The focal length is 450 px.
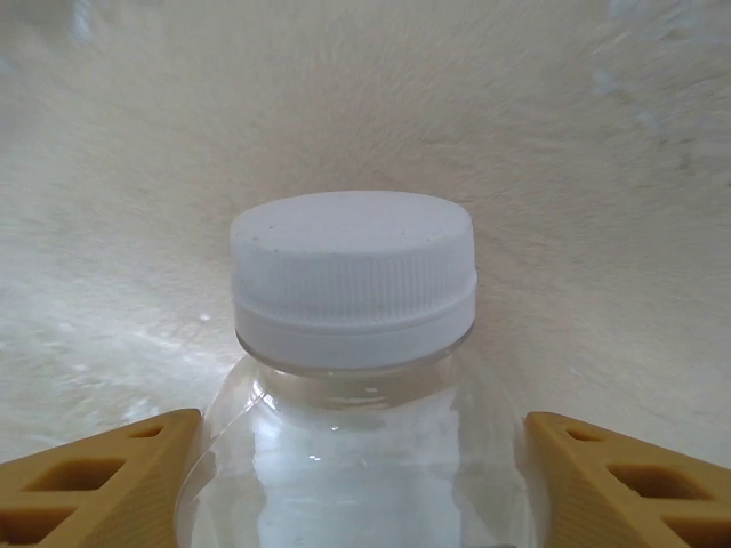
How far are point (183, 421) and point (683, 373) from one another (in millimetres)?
148

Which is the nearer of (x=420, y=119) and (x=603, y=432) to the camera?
(x=603, y=432)

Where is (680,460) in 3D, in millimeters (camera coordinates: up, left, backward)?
(-30, -50, -70)

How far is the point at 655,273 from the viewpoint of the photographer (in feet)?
0.436

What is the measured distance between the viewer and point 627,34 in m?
0.116

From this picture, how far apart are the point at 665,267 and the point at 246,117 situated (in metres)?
0.129

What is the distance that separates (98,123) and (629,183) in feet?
0.487

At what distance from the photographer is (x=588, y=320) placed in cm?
13.7

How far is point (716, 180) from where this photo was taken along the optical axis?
0.125 m

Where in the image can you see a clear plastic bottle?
[354, 377]

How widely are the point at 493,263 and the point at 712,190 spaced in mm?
64

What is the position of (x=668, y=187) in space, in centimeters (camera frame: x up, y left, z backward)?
(2.4, -8.6, -12.6)

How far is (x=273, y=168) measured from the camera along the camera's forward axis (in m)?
0.125

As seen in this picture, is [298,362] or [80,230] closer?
[298,362]

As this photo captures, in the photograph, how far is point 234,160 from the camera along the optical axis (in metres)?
0.125

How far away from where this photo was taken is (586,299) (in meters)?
0.135

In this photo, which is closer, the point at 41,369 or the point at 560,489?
the point at 560,489

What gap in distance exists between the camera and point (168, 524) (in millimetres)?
77
